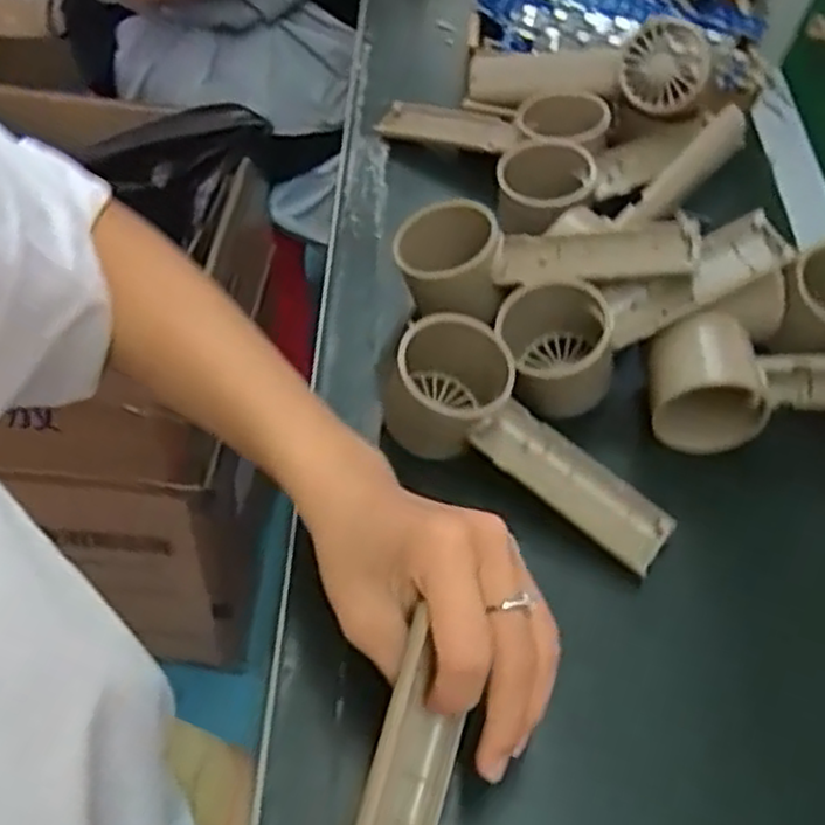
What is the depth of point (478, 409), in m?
0.400
